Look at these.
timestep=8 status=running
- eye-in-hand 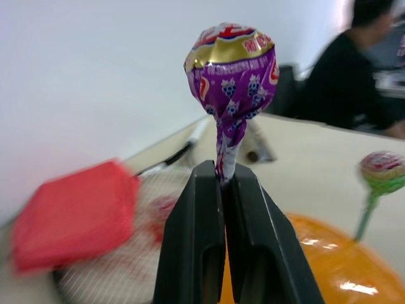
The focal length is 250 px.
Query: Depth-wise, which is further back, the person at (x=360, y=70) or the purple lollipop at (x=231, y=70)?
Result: the person
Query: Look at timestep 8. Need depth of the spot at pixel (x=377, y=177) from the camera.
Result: 15.4 cm
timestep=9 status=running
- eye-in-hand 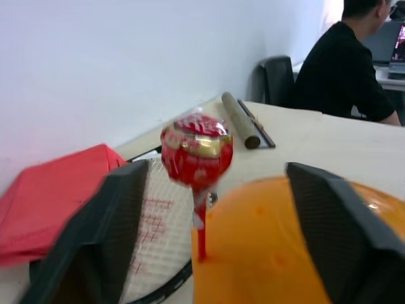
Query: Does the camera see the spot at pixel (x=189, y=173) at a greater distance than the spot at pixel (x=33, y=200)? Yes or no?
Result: no
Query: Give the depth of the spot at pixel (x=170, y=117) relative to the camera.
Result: 73.5 cm
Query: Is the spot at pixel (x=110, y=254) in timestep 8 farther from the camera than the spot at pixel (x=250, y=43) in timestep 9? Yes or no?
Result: no
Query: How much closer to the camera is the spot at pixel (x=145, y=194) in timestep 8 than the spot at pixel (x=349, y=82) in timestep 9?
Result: 41.6 cm
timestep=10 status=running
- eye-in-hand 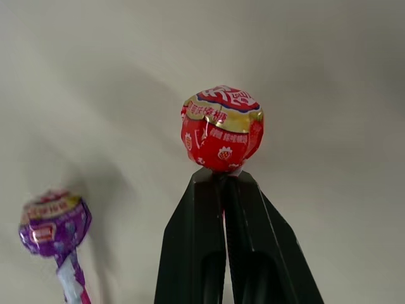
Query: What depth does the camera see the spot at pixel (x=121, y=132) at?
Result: 12.0 cm
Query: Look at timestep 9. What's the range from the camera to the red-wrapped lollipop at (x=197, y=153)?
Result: 9.6 cm
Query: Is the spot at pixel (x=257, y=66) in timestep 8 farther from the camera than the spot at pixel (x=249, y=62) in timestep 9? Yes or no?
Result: no
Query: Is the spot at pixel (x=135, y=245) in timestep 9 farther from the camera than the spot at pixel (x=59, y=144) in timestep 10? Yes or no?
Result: no
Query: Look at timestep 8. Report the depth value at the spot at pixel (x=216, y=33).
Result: 7.5 cm
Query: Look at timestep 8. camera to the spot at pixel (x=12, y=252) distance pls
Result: 40.4 cm
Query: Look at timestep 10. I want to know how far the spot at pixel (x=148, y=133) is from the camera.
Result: 11.8 cm
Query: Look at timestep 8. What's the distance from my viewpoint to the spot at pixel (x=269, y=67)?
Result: 7.2 cm
